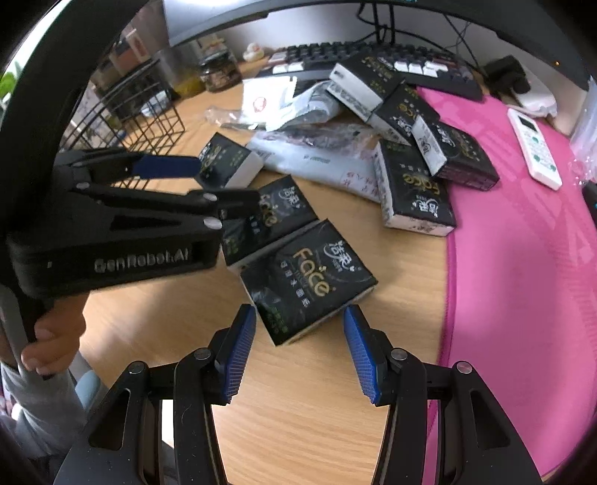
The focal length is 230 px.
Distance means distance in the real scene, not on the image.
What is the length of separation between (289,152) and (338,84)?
72 millimetres

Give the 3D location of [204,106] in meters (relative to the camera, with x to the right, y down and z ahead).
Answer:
(-0.140, -0.217, 0.280)

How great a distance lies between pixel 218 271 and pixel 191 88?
371 mm

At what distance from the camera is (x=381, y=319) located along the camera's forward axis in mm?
118

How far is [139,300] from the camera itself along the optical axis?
0.16 m

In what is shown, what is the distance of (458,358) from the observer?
0.313ft

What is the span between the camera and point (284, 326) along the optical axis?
0.369 feet

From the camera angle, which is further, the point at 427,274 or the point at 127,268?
the point at 427,274

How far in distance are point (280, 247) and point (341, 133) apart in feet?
0.32

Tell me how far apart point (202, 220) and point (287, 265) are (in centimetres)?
5.7

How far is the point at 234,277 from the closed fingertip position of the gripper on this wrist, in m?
0.05

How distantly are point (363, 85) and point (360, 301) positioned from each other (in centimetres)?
15.5

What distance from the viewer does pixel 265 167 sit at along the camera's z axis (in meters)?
0.18

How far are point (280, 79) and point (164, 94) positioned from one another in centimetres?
30.0

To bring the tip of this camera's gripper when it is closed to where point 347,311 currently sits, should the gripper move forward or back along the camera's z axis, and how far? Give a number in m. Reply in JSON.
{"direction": "back", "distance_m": 0.024}

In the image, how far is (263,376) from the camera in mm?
118

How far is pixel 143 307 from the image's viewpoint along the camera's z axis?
0.511ft

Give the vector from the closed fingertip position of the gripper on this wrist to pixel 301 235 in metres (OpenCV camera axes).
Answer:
(0.001, -0.045, 0.003)

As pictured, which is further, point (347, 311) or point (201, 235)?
point (347, 311)

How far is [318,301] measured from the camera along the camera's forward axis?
0.374ft

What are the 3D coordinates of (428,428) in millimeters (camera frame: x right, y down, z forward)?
(73, 98, 83)

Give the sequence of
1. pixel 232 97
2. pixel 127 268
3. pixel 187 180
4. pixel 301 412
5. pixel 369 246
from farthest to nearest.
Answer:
pixel 232 97 → pixel 187 180 → pixel 369 246 → pixel 301 412 → pixel 127 268

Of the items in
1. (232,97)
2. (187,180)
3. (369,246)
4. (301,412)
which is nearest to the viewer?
(301,412)

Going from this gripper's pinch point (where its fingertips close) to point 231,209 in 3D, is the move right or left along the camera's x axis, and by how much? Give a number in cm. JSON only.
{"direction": "left", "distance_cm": 3.5}

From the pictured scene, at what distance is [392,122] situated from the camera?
140 millimetres

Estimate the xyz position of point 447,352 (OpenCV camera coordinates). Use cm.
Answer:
(8.3, 5.7, 10.0)

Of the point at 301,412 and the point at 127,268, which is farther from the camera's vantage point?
the point at 301,412
